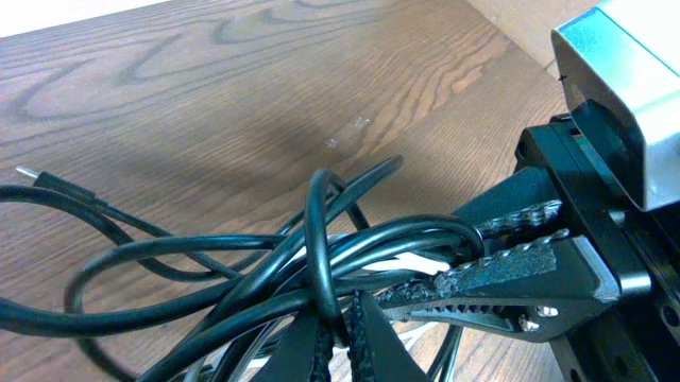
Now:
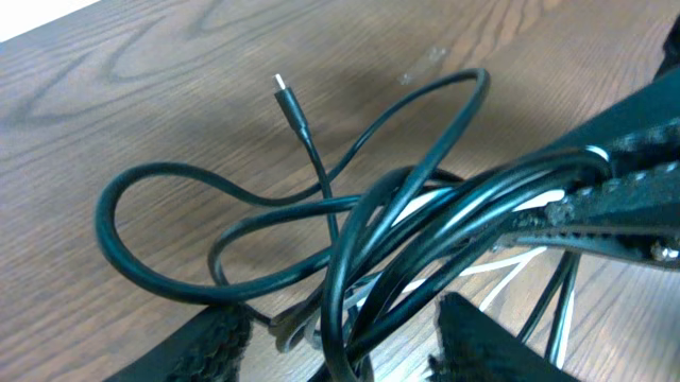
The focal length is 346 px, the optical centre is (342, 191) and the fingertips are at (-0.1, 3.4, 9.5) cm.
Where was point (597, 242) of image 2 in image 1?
[478, 315]
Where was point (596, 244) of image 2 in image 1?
[478, 317]
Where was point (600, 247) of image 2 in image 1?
[481, 320]
